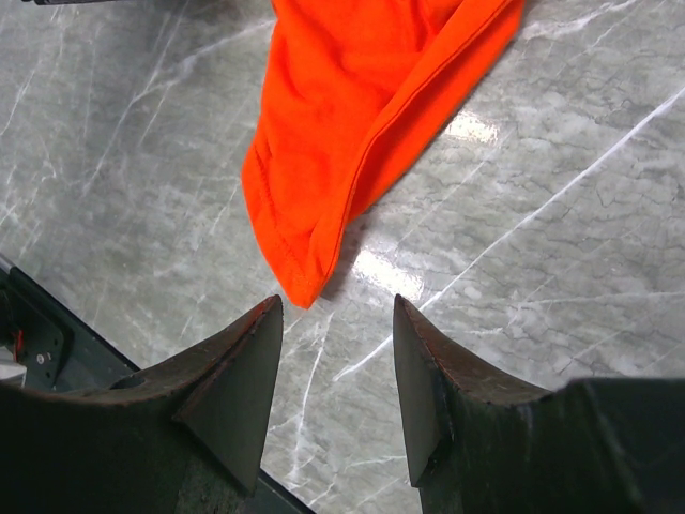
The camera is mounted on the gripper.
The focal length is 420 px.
For point column 88, row 348 and point column 401, row 452, whose distance to the camera is larger?
A. point column 88, row 348
B. point column 401, row 452
Answer: A
Is point column 51, row 215 at less than 0.7 meters from the camera?
A. No
B. Yes
Answer: B
From the camera's point of view, is point column 396, row 201 or point column 216, row 176 farther away?
A. point column 396, row 201
B. point column 216, row 176
Answer: B
